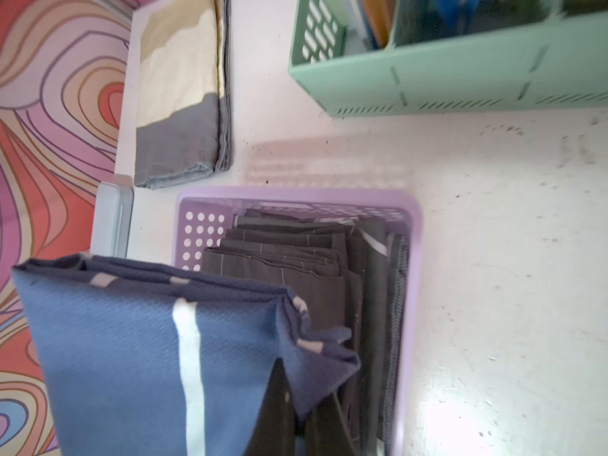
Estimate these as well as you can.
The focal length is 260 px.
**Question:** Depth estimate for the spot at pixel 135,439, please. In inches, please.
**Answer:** 4.9 inches

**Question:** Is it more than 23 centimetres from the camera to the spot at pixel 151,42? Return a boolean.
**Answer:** True

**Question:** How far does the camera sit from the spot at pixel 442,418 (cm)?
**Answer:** 22.4 centimetres

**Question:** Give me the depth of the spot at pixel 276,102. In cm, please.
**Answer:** 34.0 centimetres

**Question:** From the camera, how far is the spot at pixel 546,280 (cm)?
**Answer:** 19.5 centimetres

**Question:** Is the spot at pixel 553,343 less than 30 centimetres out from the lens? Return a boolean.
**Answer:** True

